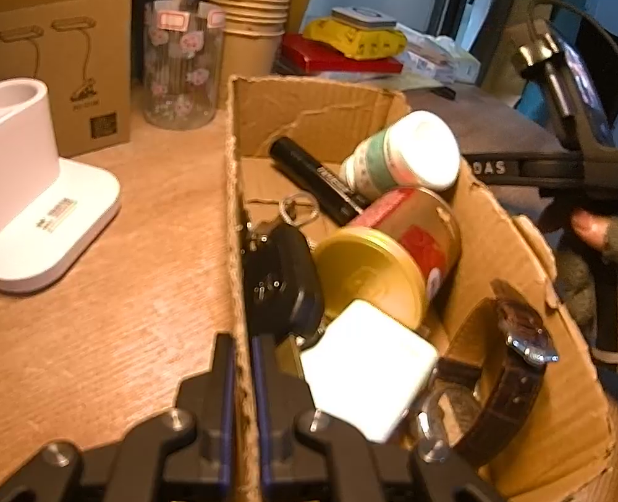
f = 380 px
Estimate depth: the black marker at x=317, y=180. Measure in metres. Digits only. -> 0.244
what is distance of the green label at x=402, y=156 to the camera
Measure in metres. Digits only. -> 0.184
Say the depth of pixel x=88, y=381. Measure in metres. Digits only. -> 0.131
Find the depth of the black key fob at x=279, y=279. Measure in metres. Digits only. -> 0.150
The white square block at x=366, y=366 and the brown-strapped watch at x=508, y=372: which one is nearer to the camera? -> brown-strapped watch
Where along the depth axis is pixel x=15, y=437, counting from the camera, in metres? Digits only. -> 0.102
